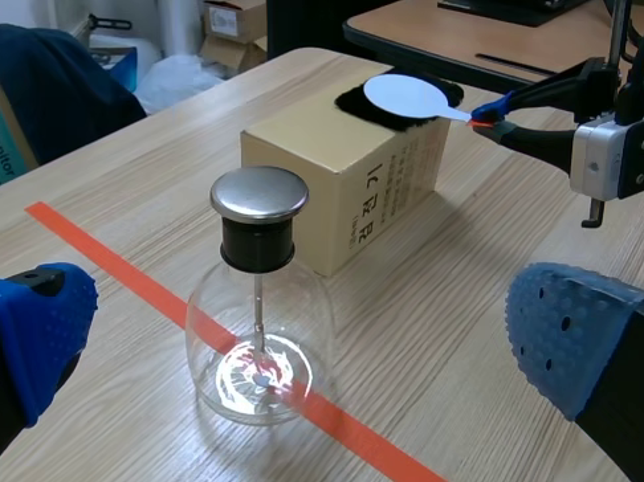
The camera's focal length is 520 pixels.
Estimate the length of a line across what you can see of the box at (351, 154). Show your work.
Real span ~ 13.0 cm
Endpoints: (317, 95), (391, 223)
Span in pixels = sqrt((391 - 317)**2 + (223 - 95)**2) = 148 px
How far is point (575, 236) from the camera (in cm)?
46.2
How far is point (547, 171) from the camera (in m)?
0.537
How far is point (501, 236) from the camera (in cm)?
46.4
